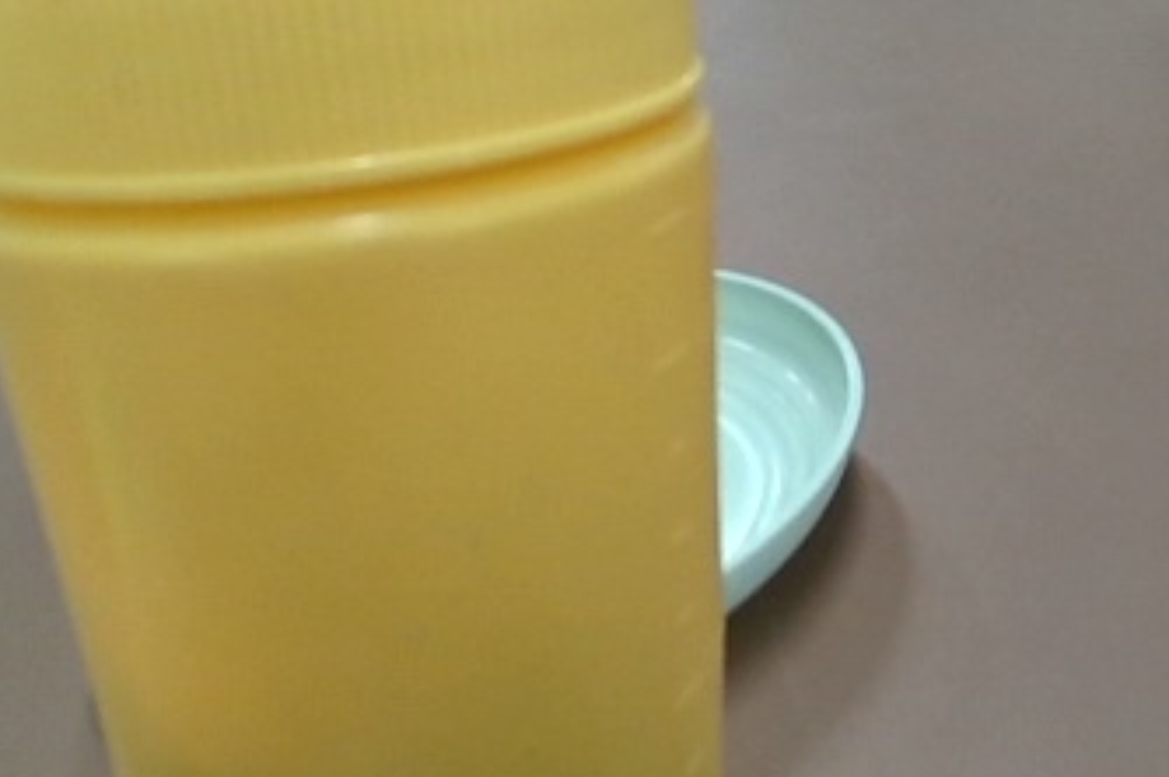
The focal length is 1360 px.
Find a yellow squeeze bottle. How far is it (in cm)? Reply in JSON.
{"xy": [337, 208], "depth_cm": 7.7}
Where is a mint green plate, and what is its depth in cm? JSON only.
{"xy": [789, 372], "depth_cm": 35.2}
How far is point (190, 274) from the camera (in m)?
0.077
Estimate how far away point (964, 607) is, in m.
0.277
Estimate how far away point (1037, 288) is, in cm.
39.6
